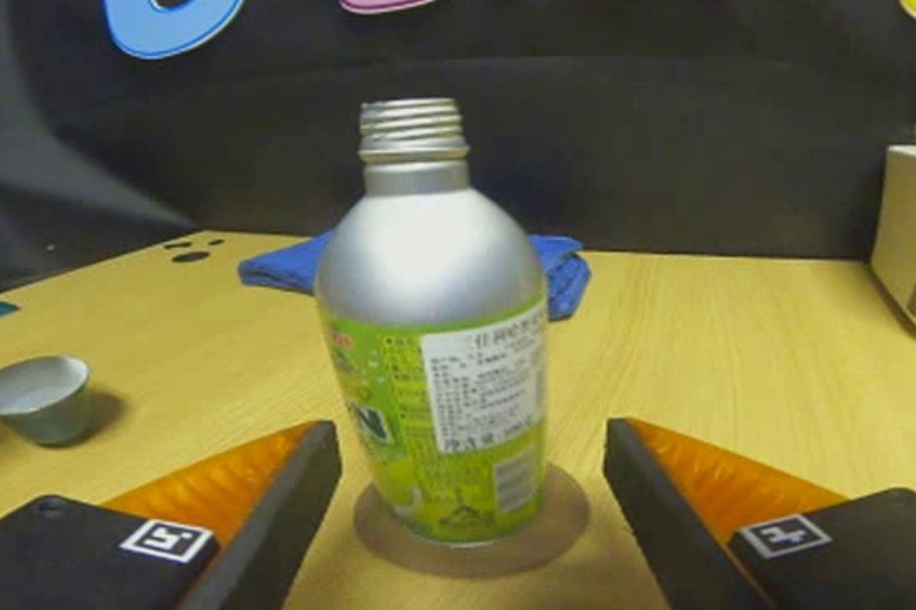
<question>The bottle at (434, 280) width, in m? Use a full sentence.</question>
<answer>The real-world width of the bottle at (434, 280) is close to 0.065 m.</answer>
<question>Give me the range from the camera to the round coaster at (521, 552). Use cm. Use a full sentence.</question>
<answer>From where the picture was taken, the round coaster at (521, 552) is about 17.2 cm away.</answer>
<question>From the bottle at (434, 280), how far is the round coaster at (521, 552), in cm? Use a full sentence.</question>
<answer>The bottle at (434, 280) and the round coaster at (521, 552) sit about 13.6 cm from each other.</answer>
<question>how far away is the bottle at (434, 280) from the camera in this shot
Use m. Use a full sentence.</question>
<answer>The camera is separated from the bottle at (434, 280) by 0.135 m.</answer>
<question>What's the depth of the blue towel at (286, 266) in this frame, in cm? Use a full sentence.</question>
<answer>The distance from the camera to the blue towel at (286, 266) is 50.8 cm.</answer>
